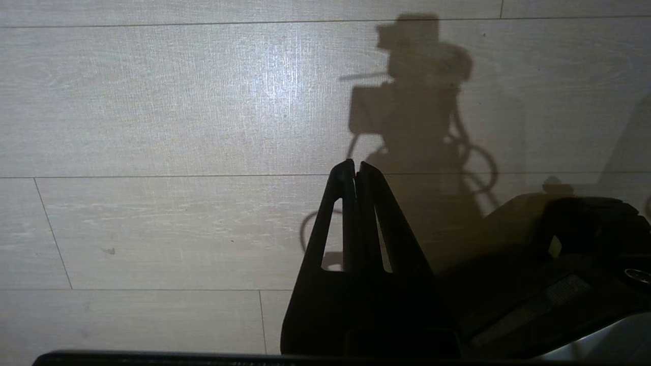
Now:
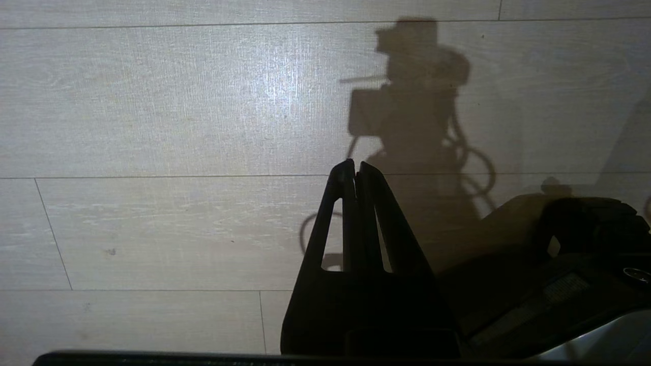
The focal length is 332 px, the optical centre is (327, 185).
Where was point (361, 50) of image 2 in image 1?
[361, 49]
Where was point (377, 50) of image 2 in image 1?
[378, 48]
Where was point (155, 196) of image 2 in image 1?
[154, 196]
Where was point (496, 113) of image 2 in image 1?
[497, 112]
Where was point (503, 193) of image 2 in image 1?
[505, 192]
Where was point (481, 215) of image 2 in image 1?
[483, 214]
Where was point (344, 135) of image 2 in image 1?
[344, 135]
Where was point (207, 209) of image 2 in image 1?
[206, 208]
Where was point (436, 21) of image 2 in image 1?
[437, 19]
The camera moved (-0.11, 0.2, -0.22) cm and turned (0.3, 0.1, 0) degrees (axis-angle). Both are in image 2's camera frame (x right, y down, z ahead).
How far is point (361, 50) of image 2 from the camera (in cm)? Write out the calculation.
In image 1: (361, 49)
Lens distortion: small
With the camera's turn undone = (361, 49) rotated by (-0.3, -0.1, 0) degrees = (360, 51)
Shift in x = 360 - 361 = -1 px, too small to triangulate
Depth by eye ~ 41.2 cm
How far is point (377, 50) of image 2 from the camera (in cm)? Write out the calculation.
In image 1: (378, 48)
Lens distortion: small
With the camera's turn undone = (378, 48) rotated by (-0.3, -0.1, 0) degrees = (377, 50)
Shift in x = 377 - 377 = 0 px, too small to triangulate
Depth by eye ~ 41.2 cm
